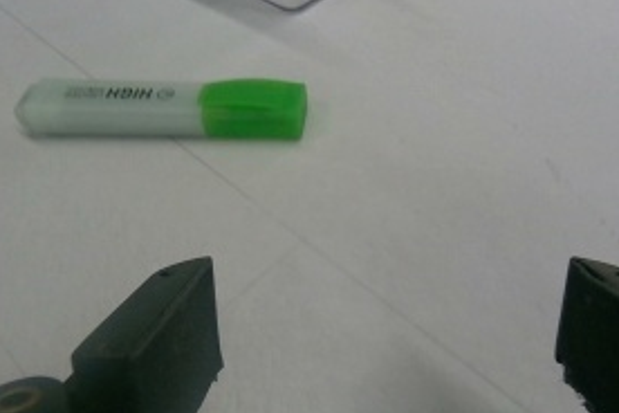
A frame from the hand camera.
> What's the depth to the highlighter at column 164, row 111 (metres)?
0.194 metres
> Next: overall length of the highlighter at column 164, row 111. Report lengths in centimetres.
12.0 centimetres
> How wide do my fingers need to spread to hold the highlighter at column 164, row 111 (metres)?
0.022 metres
